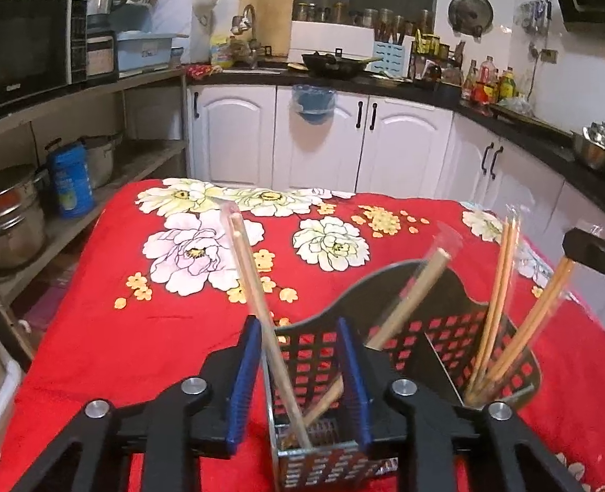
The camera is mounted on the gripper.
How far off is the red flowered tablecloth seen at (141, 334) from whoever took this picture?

Around 0.299 meters.

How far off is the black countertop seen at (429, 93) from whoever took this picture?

Around 1.304 meters.

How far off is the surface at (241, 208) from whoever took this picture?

Around 0.498 meters.

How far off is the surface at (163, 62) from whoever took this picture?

Around 1.150 meters.

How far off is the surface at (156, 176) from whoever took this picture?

Around 1.477 meters.

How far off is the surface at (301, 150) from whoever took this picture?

Around 1.468 meters.

